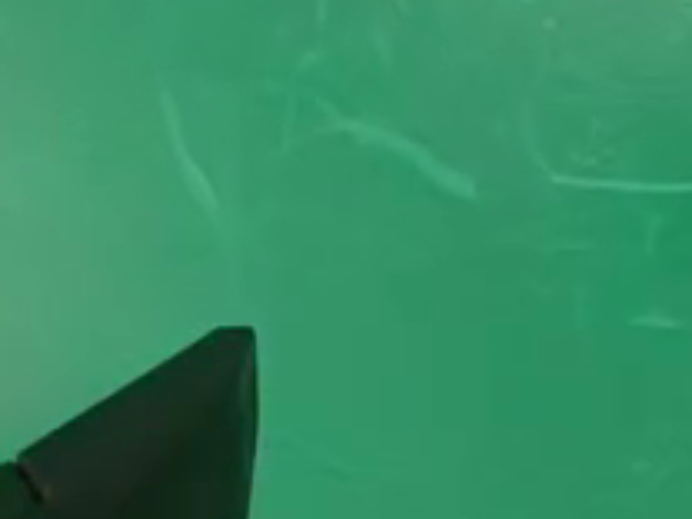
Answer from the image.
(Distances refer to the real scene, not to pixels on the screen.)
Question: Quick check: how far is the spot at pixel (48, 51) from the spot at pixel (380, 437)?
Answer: ~13.0 centimetres

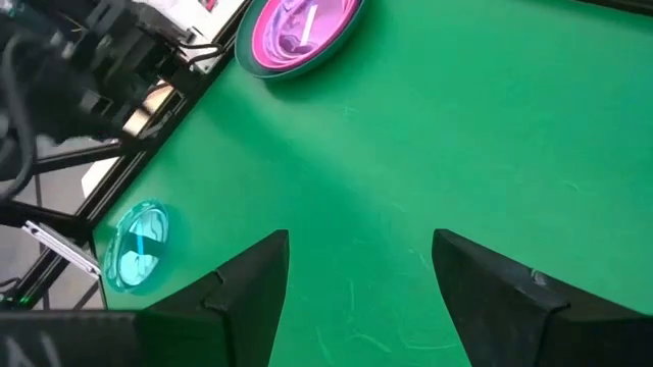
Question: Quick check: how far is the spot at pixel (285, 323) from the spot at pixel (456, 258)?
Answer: ~32.6 centimetres

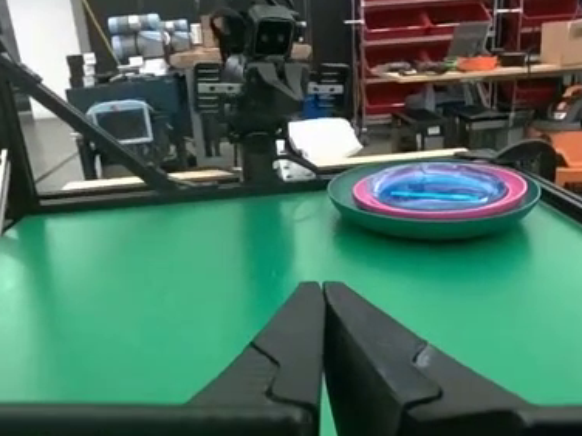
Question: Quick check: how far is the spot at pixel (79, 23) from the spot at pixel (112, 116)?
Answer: ~218.3 centimetres

